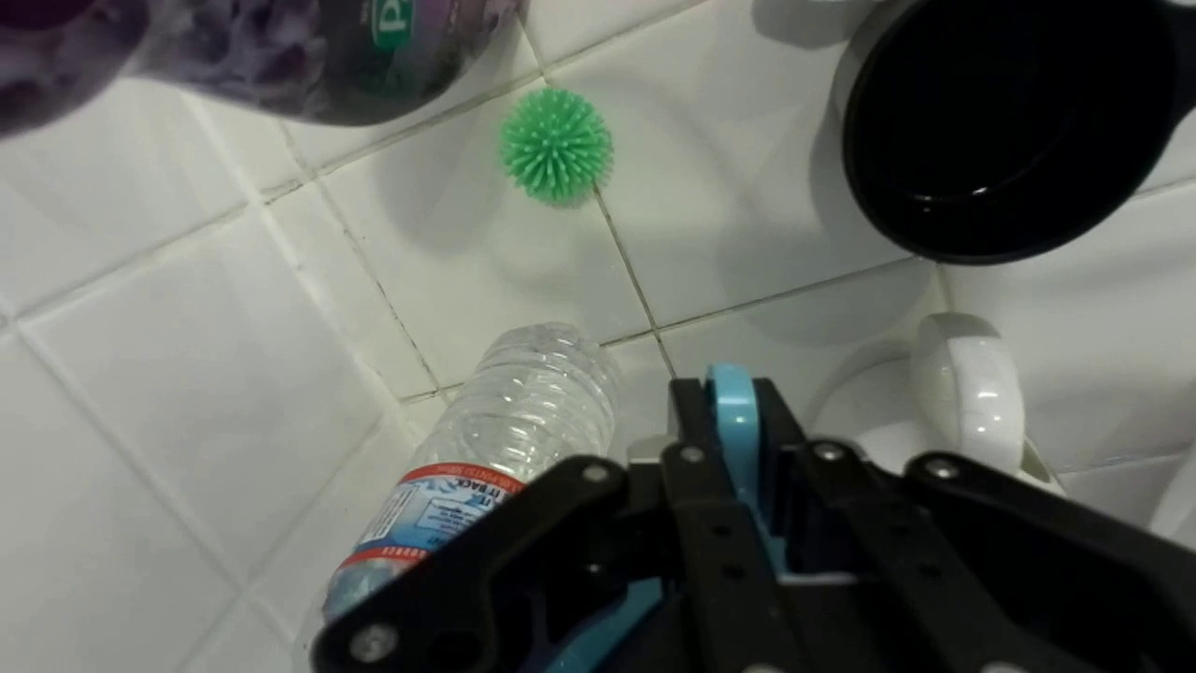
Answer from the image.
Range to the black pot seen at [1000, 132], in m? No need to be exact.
0.22 m
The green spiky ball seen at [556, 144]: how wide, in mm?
39 mm
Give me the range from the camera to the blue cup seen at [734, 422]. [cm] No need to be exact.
15 cm
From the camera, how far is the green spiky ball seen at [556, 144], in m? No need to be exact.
0.23 m
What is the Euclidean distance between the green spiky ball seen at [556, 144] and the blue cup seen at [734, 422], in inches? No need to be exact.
5 in
